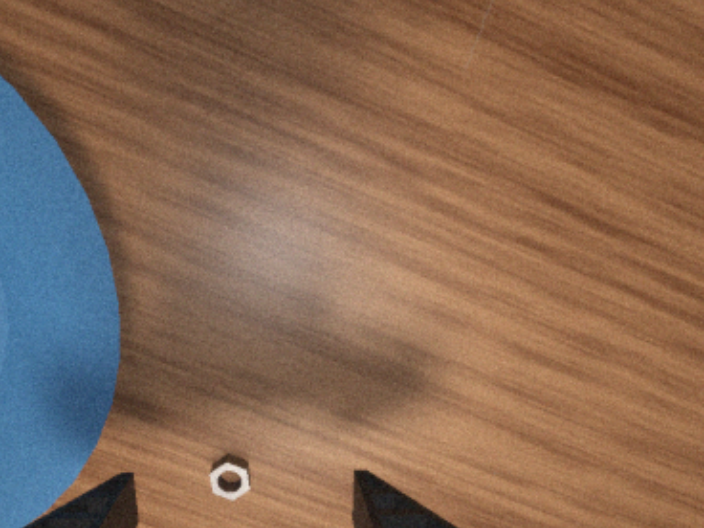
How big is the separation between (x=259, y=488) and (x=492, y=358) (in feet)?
0.301

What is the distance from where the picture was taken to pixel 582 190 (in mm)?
165

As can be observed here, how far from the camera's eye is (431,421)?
169mm

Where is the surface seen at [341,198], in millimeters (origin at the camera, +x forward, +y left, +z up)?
(155, 5, 18)

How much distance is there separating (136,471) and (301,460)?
0.194 feet

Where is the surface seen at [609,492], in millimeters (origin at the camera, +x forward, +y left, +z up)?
(181, -89, -83)

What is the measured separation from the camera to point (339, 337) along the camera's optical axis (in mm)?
160

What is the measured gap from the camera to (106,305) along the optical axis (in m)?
0.134

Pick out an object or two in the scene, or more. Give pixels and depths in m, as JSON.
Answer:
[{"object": "nut", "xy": [226, 484], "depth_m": 0.159}]

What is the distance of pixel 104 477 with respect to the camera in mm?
154

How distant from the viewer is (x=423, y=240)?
0.160m

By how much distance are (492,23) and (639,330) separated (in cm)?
10.4

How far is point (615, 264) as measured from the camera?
17.0 centimetres

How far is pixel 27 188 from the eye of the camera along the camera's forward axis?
130 millimetres
